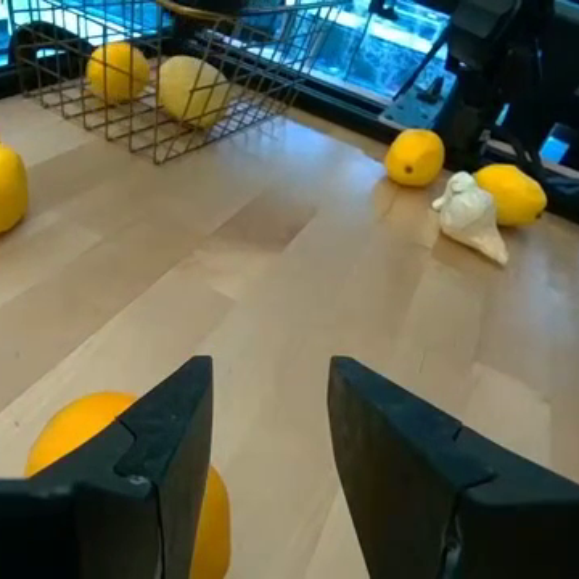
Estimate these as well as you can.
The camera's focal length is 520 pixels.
[request] Horizontal direction for moving the lemon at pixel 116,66 to the fruit at pixel 412,161? (left/right)
[reply] Right.
[request] If the gripper moves 640 millimetres straight forward, do its fingertips undershoot the position level with the lemon? Write 1 for yes and 0 for no.
[reply] 0
[request] If the gripper travels 200 millimetres the way it's pointing, do its fingertips stop short of the point level with the fruit at pixel 412,161? Write 1 for yes and 0 for no.
[reply] 1
[request] If the fruit at pixel 412,161 is your reference, is the lemon up or down in this image?
[reply] Up.
